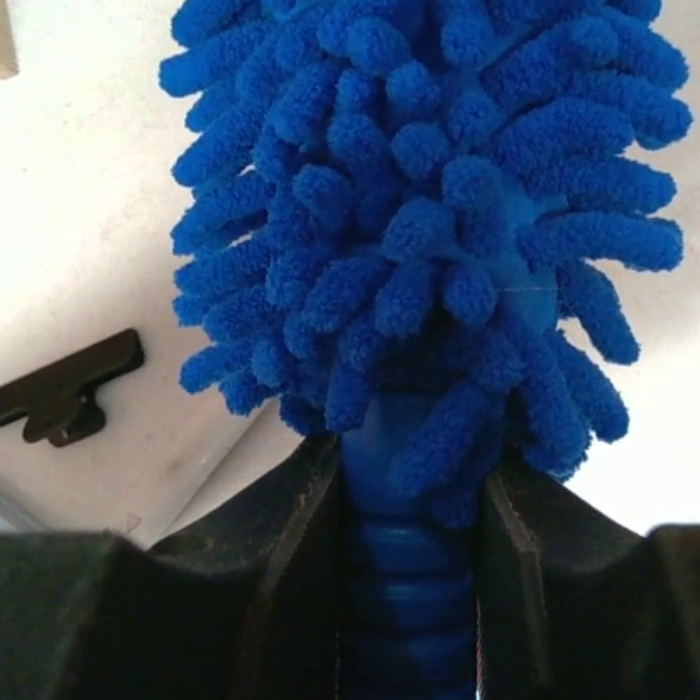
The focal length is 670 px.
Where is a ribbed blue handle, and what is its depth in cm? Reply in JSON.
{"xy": [406, 695], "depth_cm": 10.4}
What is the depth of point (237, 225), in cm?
11.5
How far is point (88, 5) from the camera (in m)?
0.370
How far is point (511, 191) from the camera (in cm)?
10.2
